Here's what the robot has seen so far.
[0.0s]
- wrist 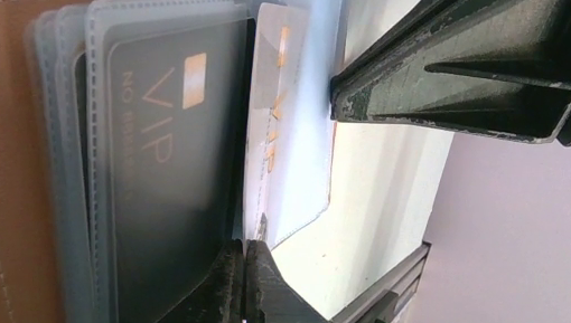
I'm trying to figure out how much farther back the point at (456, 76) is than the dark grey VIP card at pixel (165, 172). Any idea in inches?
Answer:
about 3.0 in
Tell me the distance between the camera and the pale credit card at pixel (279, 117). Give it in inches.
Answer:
about 5.9 in
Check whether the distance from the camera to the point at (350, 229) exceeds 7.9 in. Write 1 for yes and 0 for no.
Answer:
1
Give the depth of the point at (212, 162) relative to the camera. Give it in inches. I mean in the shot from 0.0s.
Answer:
about 4.9 in
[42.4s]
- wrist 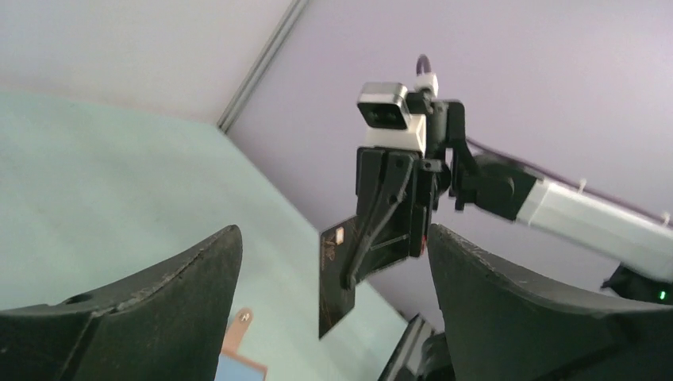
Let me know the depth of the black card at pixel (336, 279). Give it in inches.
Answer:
about 10.2 in
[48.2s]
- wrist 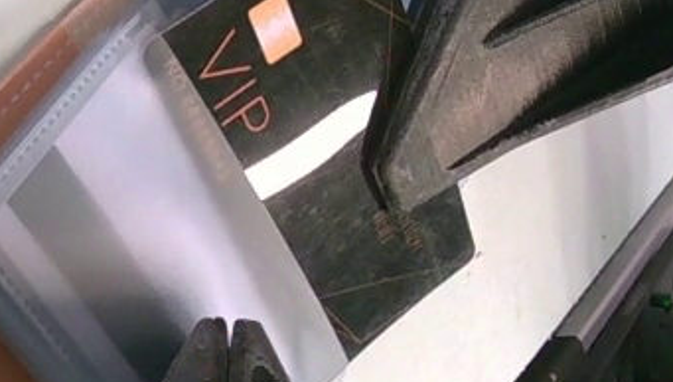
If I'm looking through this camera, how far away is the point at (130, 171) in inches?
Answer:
about 5.5 in
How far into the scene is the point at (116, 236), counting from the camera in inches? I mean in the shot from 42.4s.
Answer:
about 17.1 in
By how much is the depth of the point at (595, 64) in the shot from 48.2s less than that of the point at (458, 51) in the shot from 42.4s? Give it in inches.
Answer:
20.7 in
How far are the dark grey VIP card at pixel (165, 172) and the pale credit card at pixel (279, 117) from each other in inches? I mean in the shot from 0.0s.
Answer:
about 2.1 in
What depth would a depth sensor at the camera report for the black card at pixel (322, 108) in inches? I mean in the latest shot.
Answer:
about 6.6 in
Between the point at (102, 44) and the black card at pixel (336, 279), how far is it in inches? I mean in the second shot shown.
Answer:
about 24.2 in
